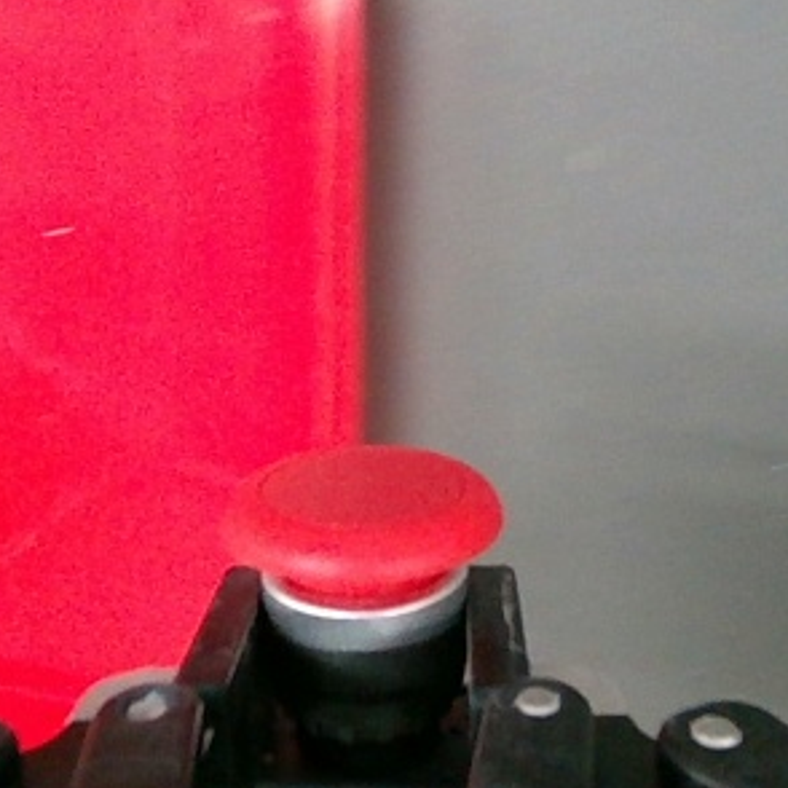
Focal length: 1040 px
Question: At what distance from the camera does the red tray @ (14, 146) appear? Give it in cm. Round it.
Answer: About 38cm.

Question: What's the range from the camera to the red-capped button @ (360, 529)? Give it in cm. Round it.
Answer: Roughly 14cm.

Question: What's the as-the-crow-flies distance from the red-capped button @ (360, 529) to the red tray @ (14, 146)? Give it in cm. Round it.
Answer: About 29cm, straight-line.

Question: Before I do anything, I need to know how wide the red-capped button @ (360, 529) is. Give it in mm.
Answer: I'd say 37mm.

